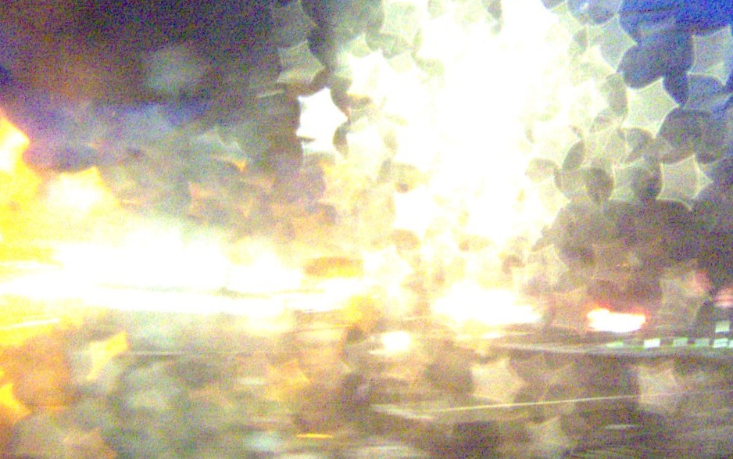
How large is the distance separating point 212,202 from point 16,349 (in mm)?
22816

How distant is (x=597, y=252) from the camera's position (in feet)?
200

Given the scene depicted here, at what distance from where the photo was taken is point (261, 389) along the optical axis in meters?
8.43

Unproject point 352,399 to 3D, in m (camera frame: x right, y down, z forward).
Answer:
(-0.17, 1.96, 9.09)

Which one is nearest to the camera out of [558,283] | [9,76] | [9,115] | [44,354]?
[44,354]

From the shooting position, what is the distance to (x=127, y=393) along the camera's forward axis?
7.22m

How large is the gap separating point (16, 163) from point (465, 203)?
112 feet

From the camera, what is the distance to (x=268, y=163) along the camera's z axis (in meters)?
8.26

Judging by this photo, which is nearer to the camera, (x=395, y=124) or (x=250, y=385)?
(x=250, y=385)

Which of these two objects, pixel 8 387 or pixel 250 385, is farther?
pixel 250 385

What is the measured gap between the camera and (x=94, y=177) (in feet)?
93.8

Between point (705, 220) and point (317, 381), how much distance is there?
931 inches

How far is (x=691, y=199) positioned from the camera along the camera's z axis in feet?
95.8

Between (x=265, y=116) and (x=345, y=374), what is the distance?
3012 mm

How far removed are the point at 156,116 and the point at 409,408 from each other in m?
24.8

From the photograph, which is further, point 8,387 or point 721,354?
point 721,354

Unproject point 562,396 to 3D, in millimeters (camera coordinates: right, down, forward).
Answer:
(3938, 3212, 15108)

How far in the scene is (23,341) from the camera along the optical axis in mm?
9420

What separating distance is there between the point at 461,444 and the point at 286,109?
4423mm

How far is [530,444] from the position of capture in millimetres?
9574

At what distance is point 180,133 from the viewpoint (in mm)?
29961

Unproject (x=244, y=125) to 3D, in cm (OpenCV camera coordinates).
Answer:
(-130, -106, 850)

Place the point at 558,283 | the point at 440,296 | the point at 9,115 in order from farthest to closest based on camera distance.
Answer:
1. the point at 558,283
2. the point at 9,115
3. the point at 440,296
